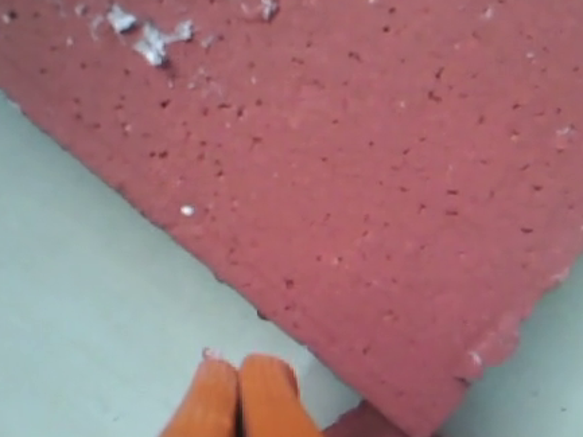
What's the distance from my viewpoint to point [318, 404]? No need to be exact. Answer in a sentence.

The range from the camera to point [318, 404] is 19 cm.

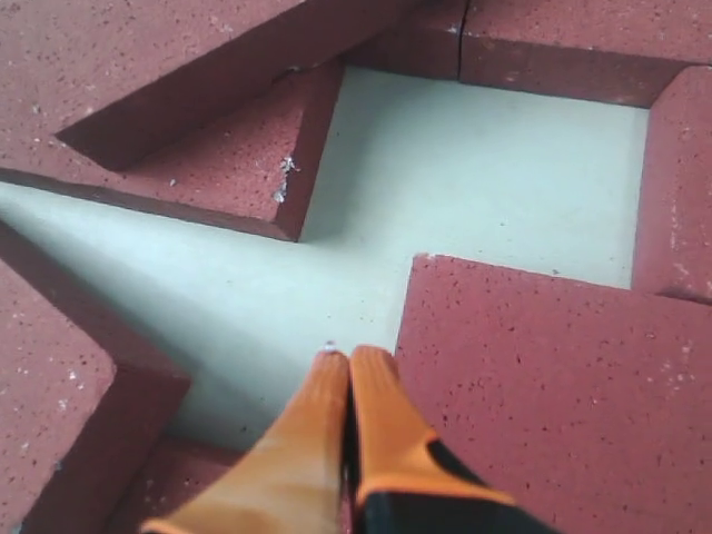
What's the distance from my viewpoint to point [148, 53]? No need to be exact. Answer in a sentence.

The range from the camera to point [148, 53] is 26 cm.

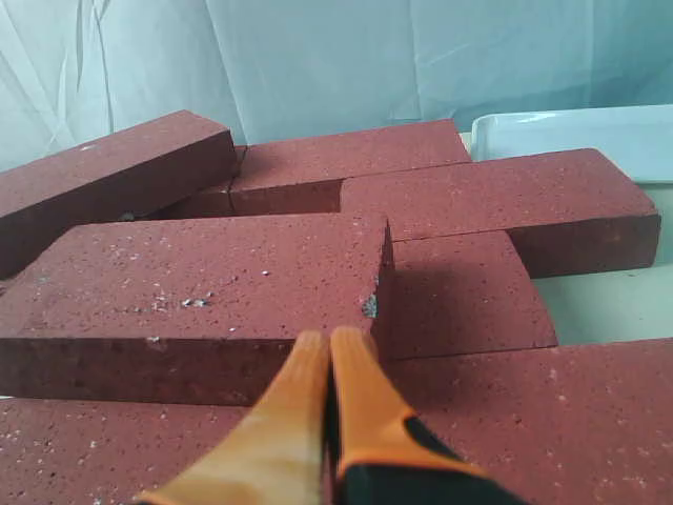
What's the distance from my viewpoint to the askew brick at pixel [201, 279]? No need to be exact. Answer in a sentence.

The range from the camera to the askew brick at pixel [201, 279] is 30 cm.

